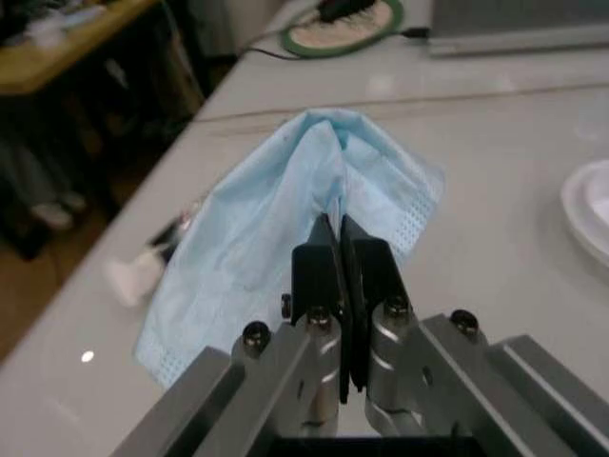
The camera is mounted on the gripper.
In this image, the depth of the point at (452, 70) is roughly 38.0cm.
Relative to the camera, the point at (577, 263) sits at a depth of 20.7cm.
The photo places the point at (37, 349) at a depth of 25.4cm.
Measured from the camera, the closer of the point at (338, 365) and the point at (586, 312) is the point at (338, 365).
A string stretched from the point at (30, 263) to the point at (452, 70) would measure 203.1cm.
